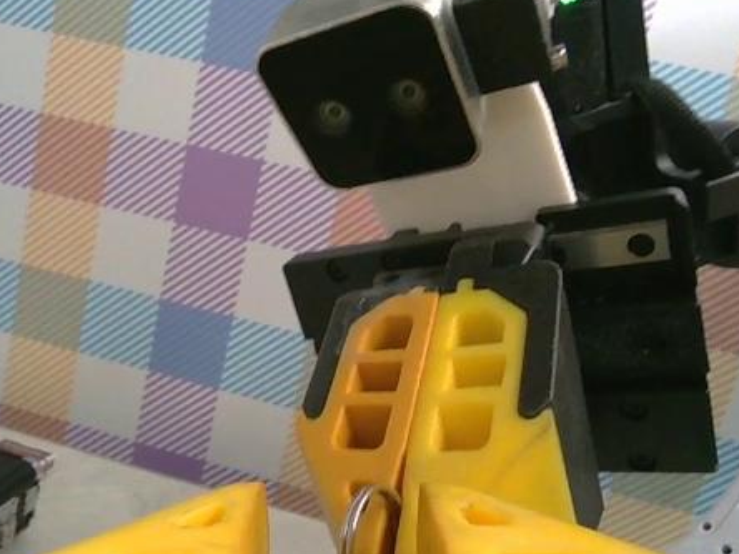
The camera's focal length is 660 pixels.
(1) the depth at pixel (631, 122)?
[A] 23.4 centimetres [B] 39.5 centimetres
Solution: A
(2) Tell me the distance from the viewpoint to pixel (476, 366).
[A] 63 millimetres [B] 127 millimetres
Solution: B
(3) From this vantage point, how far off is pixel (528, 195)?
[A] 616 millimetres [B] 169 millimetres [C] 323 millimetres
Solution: B
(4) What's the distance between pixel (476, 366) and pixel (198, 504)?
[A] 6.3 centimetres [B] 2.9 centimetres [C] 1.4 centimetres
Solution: A
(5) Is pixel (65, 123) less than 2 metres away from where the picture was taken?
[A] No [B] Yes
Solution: B
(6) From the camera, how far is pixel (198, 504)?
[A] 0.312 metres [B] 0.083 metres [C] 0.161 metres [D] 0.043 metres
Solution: B
